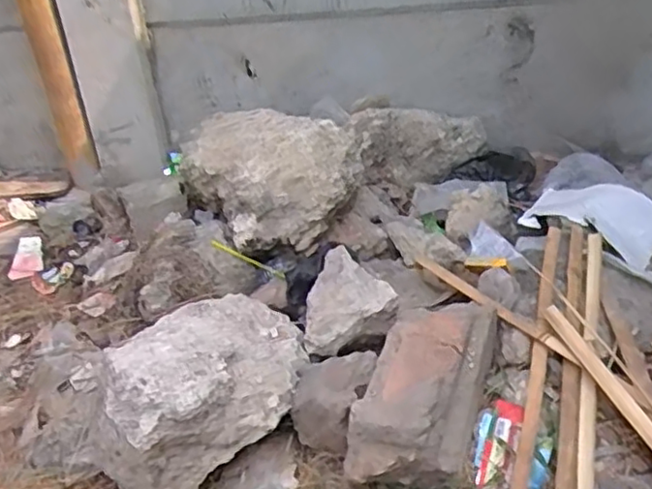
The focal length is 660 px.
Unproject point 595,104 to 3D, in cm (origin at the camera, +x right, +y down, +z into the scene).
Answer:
(63.7, -33.2, 155.9)

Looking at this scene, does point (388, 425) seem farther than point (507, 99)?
No

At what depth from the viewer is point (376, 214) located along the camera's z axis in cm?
144.5

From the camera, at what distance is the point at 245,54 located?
1490 mm

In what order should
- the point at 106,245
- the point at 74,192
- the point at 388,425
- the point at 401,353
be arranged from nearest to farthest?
the point at 388,425, the point at 401,353, the point at 106,245, the point at 74,192

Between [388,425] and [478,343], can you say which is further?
[478,343]

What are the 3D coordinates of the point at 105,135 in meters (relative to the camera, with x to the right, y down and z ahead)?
(-0.539, -0.267, 1.603)

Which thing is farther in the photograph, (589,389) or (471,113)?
(471,113)

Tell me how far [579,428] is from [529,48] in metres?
0.926

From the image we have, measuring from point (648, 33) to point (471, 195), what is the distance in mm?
554

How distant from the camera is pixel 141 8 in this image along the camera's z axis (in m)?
1.450

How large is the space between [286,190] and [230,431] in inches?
19.52

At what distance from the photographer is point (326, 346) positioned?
1074mm

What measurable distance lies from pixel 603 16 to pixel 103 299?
1246 millimetres

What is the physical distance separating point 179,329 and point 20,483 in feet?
1.103

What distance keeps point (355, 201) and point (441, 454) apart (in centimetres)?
62.0

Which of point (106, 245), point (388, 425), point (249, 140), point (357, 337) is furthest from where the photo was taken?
point (106, 245)

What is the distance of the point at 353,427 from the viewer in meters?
0.909

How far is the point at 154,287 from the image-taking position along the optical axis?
3.939 ft

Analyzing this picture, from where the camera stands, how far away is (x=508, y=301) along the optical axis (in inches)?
44.77

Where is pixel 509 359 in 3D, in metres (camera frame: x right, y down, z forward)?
(0.300, 0.189, 1.079)

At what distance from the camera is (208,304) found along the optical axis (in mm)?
1090

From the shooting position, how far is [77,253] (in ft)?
4.803
